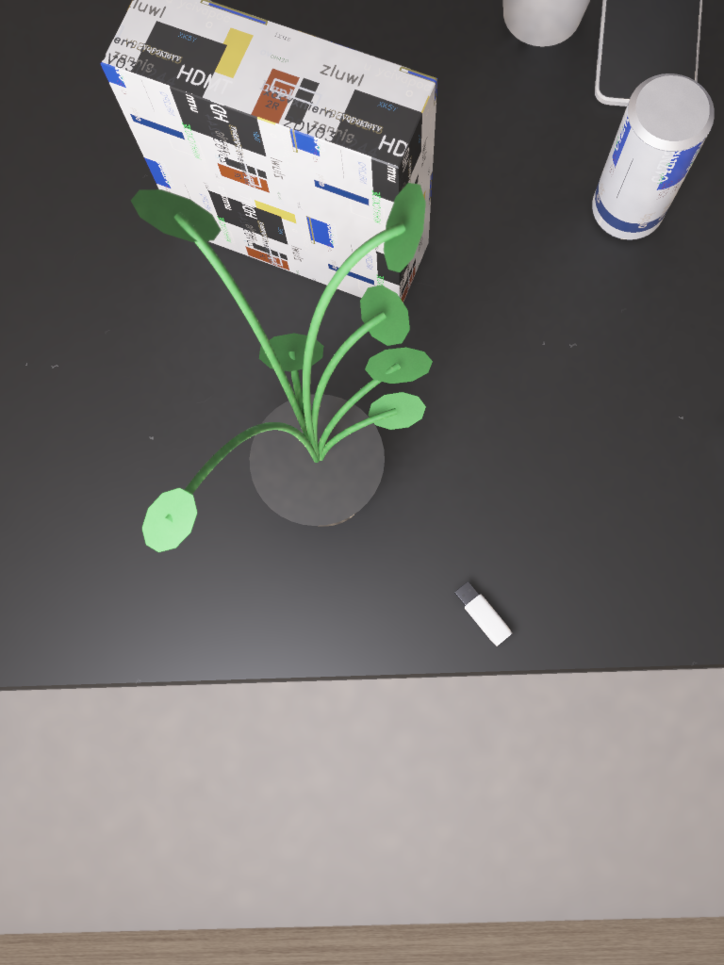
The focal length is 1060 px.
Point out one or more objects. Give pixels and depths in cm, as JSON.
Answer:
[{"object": "can", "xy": [651, 155], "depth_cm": 65.8}, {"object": "plug", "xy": [483, 613], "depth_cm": 71.3}]

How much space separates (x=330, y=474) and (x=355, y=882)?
102.1 cm

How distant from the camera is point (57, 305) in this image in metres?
0.78

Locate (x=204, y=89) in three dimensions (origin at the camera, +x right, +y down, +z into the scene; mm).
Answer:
(-87, -216, 580)

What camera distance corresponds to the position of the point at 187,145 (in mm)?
643

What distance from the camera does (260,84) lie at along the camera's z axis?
57.9 centimetres

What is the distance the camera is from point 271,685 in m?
1.57

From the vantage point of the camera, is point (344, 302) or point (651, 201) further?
point (344, 302)

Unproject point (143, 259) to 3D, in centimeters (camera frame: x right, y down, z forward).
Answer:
(-16.3, -16.6, 78.7)

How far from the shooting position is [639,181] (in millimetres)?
692

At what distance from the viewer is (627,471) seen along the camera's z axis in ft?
2.43

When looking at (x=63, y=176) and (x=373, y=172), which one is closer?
(x=373, y=172)

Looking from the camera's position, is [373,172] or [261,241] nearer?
[373,172]

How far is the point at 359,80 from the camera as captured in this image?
0.58 meters

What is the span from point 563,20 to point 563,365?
0.841ft

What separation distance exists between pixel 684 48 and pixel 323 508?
17.96 inches

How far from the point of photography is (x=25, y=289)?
0.79m

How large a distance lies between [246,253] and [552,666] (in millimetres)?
370
